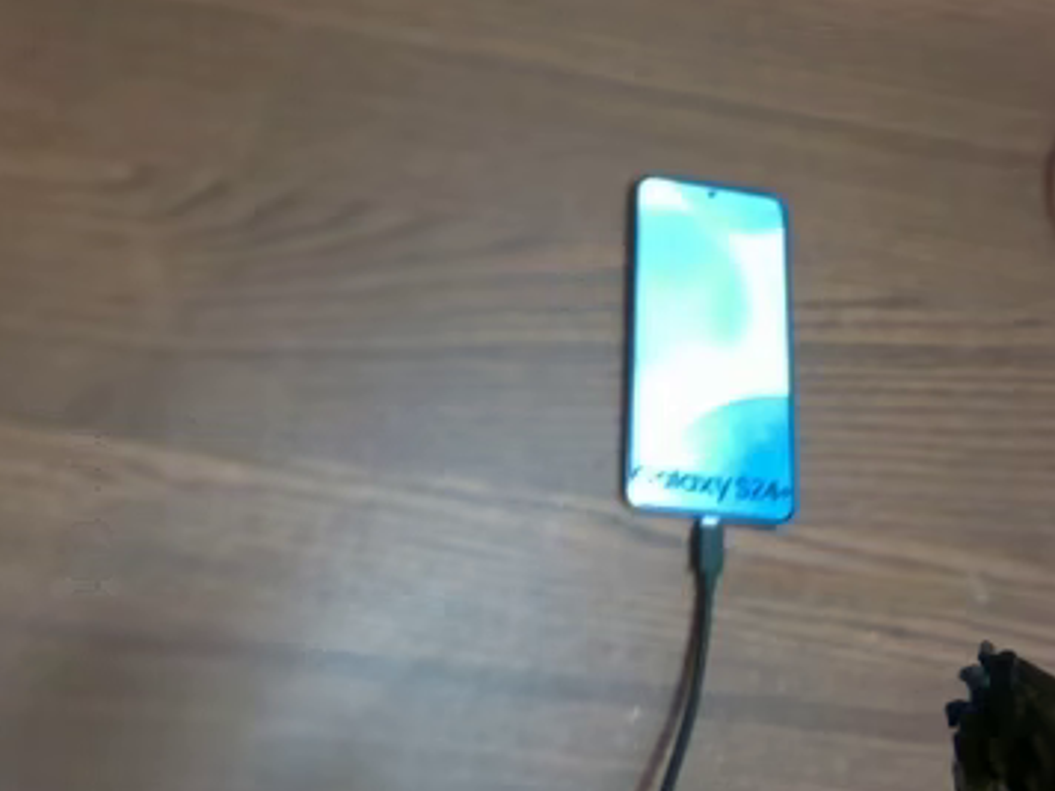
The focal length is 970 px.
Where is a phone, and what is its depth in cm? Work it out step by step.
Position in the image: (712, 312)
Edge pixels: (629, 351), (789, 351)
Span in the image = 789 - 629 = 160 px
Actual span ~ 7.5 cm
Depth = focal length * actual span / span in the image = 970 * 7.5 / 160 = 45.5 cm
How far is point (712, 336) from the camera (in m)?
0.431
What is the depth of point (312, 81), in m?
0.446
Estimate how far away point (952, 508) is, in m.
0.434
